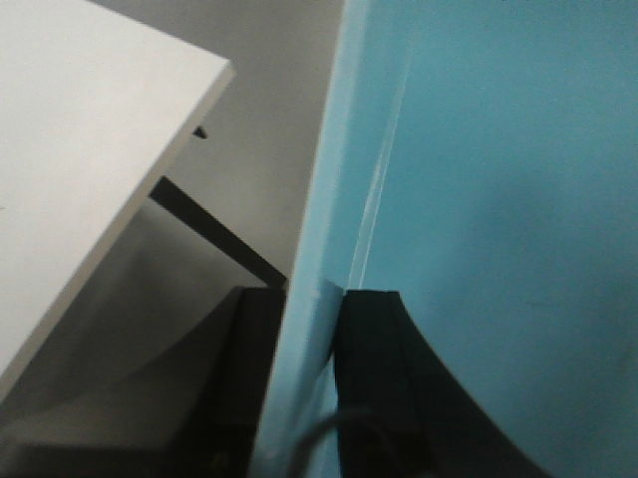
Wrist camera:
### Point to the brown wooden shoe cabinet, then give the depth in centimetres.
I can't find the brown wooden shoe cabinet in this picture.

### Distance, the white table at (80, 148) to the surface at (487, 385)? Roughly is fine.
Approximately 43 cm

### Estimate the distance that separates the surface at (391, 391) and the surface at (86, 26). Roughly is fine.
Approximately 58 cm

